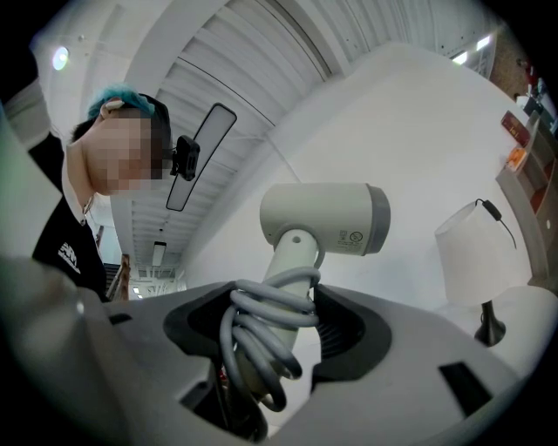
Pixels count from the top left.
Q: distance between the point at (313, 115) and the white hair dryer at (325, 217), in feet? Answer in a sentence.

The estimated distance from the white hair dryer at (325, 217) to the point at (313, 115) is 4.2 ft.

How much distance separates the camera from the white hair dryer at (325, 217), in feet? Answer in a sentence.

From the lens, the white hair dryer at (325, 217) is about 0.3 ft away.

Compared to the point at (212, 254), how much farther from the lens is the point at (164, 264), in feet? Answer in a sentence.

Subtracting the depth of the point at (212, 254) from that of the point at (164, 264) gives 3.4 ft.

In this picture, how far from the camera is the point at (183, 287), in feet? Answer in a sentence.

In camera coordinates, the point at (183, 287) has a depth of 8.2 ft.

